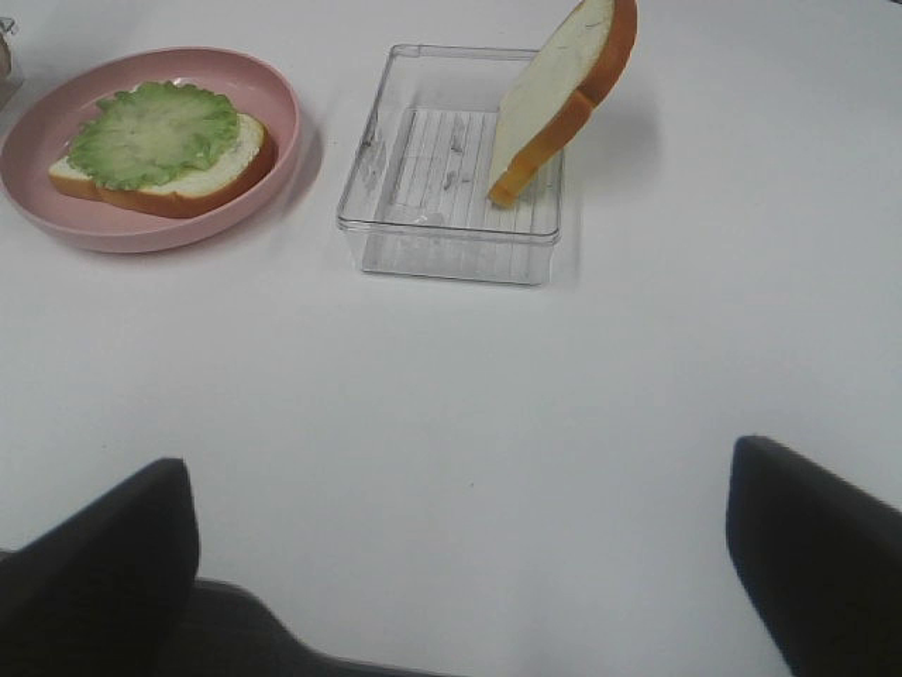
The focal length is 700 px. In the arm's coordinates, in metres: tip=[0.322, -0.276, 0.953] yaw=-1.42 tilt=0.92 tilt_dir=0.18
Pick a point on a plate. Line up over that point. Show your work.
Plate: at (86, 224)
Where the gripper would land: (458, 651)
Gap right in the image ≈ -0.244 m
Gap up in the image ≈ 0.264 m
Image right, in the arm's axes = (cos(yaw), sin(yaw)) = (cos(-1.42), sin(-1.42)) = (0.150, -0.989)
Image up, in the arm's axes = (-sin(yaw), cos(yaw)) = (0.989, 0.150)
Move = gap right × image right + gap up × image up = -0.244 × (0.150, -0.989) + 0.264 × (0.989, 0.150) = (0.224, 0.281) m
Goal = tip + move = (0.322, -0.276) + (0.224, 0.281) = (0.546, 0.005) m
Distance to move = √(0.224² + 0.281²) = 0.359 m
Lined up already (within 0.02 m)? 0.359 ≥ 0.02, so no
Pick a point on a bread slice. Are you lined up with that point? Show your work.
Bread slice: at (550, 102)
Where the gripper would land: (458, 651)
Gap right in the image ≈ 0.059 m
Gap up in the image ≈ 0.297 m
Image right, in the arm's axes = (cos(yaw), sin(yaw)) = (cos(-1.42), sin(-1.42)) = (0.150, -0.989)
Image up, in the arm's axes = (-sin(yaw), cos(yaw)) = (0.989, 0.150)
Move = gap right × image right + gap up × image up = 0.059 × (0.150, -0.989) + 0.297 × (0.989, 0.150) = (0.303, -0.014) m
Goal = tip + move = (0.322, -0.276) + (0.303, -0.014) = (0.625, -0.290) m
Distance to move = √(0.303² + (-0.014)²) = 0.303 m
Lined up (within 0.02 m)? 0.303 ≥ 0.02, so no
